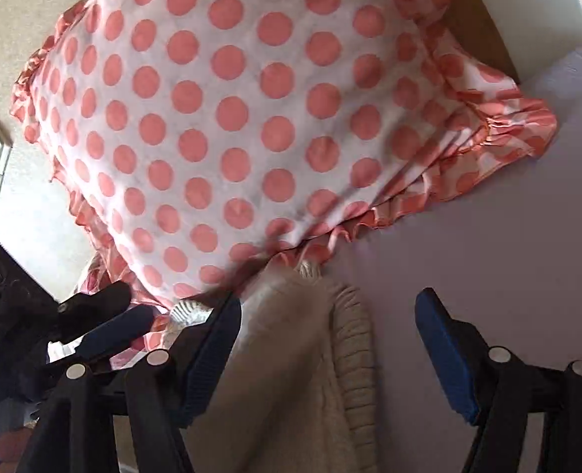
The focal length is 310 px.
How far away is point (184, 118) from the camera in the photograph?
0.768 ft

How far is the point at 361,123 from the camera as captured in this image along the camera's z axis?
9.02 inches

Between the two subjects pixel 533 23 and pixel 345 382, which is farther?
pixel 533 23

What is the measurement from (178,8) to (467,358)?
283 mm

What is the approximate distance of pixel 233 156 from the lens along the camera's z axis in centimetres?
24.7

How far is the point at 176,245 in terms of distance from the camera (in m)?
0.291

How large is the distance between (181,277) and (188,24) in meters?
0.240

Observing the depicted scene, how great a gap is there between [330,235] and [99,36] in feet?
0.989

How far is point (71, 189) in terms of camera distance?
1.136ft

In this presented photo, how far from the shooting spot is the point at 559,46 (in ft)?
0.736

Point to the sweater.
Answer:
(289,390)

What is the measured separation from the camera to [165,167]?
0.256 meters

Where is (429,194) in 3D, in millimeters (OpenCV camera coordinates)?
(115, -35, 237)

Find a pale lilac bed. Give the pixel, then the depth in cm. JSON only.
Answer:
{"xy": [578, 240], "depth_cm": 11.6}

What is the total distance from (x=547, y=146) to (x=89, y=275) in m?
0.558

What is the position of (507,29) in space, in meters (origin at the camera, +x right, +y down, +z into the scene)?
(0.250, -0.246, 0.234)

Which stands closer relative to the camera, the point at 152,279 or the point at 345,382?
the point at 345,382

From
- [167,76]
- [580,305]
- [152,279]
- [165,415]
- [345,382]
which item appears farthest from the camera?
[152,279]

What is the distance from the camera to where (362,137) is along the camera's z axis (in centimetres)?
23.3
